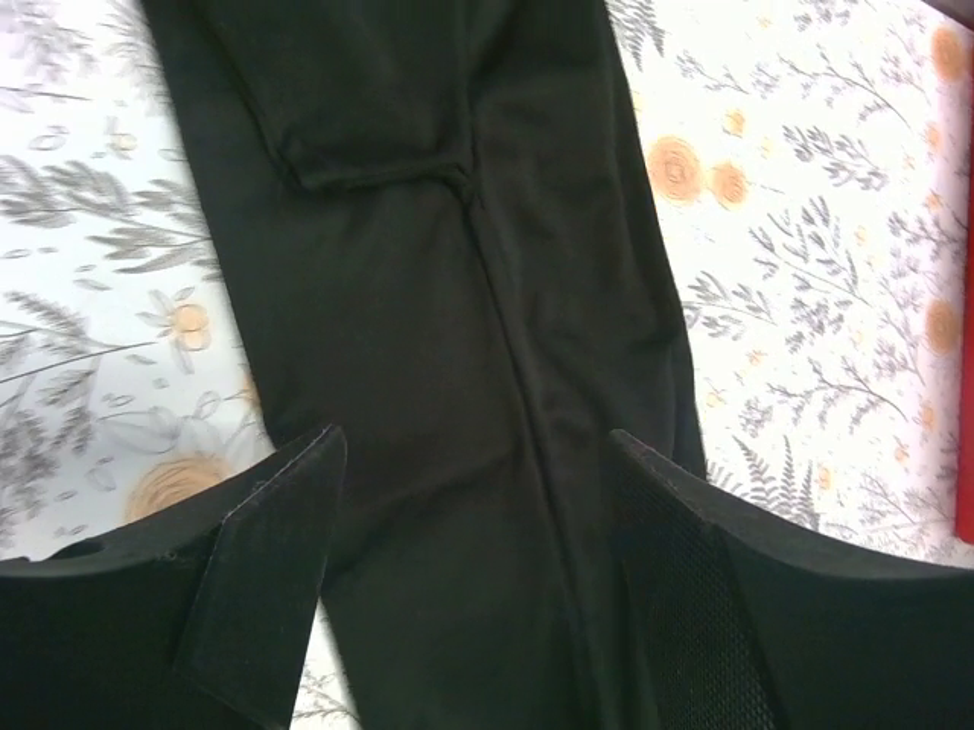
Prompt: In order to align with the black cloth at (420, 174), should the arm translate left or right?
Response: From what I can see, left.

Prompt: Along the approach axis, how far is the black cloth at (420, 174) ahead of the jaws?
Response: Estimated 15.0 centimeters.

